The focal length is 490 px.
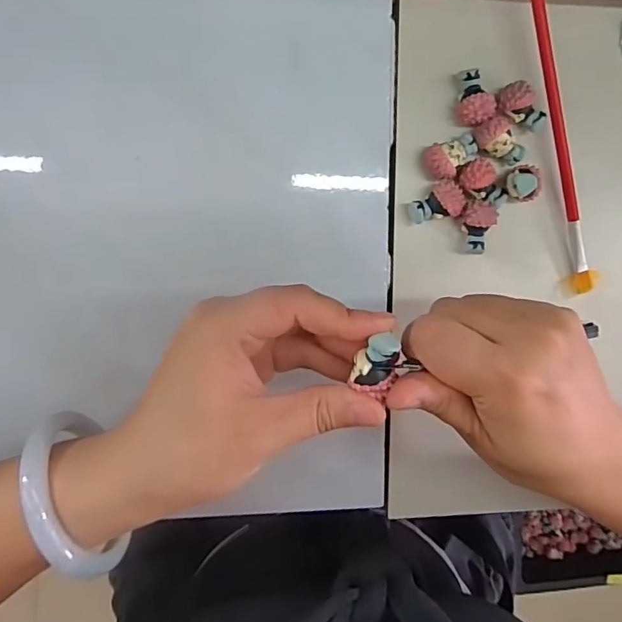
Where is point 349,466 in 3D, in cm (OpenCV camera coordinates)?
(2.3, 8.6, 29.4)

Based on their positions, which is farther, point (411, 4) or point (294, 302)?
point (411, 4)

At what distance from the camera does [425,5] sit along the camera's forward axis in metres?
0.25

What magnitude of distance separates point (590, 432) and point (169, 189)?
23.3cm

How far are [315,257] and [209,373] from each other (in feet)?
0.39

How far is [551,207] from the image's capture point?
27.6cm

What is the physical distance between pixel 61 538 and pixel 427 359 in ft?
0.50

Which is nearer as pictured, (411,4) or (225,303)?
(225,303)

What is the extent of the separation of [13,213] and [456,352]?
228mm

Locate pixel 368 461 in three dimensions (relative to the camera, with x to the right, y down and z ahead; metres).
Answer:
(0.034, 0.084, 0.295)

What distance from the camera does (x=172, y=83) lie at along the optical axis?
25.4 centimetres

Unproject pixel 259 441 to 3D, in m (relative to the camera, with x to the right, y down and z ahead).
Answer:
(-0.018, 0.046, 0.187)

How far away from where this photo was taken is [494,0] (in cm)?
24.8

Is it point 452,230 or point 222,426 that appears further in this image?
point 452,230

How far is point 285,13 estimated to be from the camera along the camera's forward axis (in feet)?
0.81

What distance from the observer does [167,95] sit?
10.08 inches

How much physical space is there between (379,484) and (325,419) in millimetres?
126

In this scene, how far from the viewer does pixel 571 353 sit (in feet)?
0.63

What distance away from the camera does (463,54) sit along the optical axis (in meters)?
0.26

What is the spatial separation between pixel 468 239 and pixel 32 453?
0.23m

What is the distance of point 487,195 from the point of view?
0.26 m
